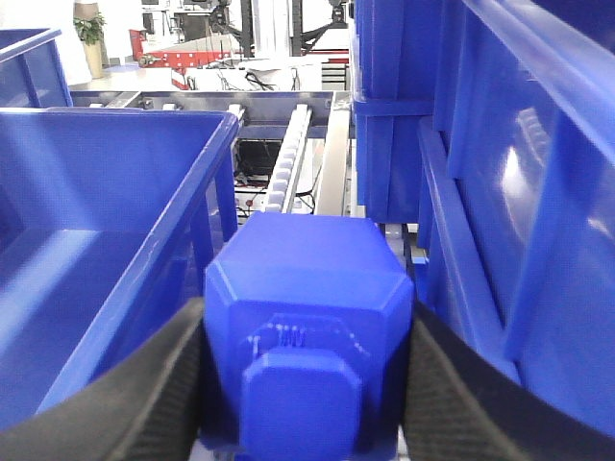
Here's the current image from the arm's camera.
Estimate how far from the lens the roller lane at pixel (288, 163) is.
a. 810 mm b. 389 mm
a

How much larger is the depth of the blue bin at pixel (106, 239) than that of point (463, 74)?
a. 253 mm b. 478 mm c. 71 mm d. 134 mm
a

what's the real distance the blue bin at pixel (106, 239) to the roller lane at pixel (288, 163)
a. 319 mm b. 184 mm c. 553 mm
a

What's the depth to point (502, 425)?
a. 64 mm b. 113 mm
a

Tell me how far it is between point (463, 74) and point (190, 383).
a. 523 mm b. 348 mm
b

